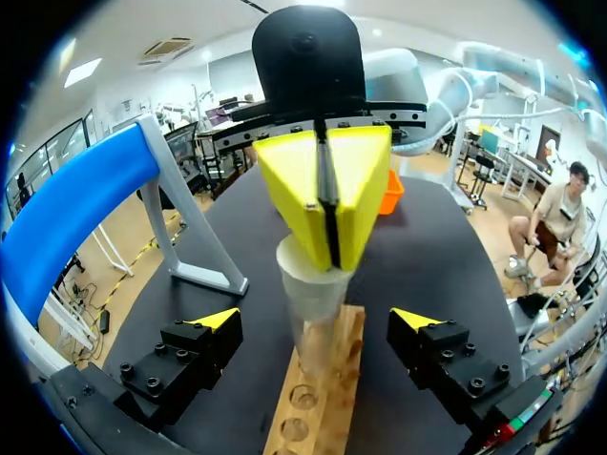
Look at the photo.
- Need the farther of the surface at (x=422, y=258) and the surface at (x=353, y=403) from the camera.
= surface at (x=422, y=258)
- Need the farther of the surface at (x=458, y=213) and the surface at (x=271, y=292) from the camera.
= surface at (x=458, y=213)
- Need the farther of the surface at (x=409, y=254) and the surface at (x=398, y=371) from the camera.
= surface at (x=409, y=254)
